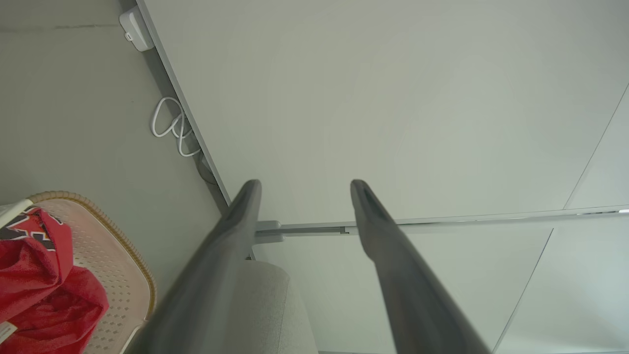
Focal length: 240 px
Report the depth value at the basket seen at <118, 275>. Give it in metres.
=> 0.417 m
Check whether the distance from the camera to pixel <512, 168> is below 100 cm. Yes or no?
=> Yes
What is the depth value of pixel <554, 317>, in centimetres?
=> 109.5 cm
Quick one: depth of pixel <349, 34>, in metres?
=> 0.562 m
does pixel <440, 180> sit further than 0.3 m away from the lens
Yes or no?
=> Yes
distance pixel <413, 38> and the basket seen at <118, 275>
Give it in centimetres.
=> 78.2 cm
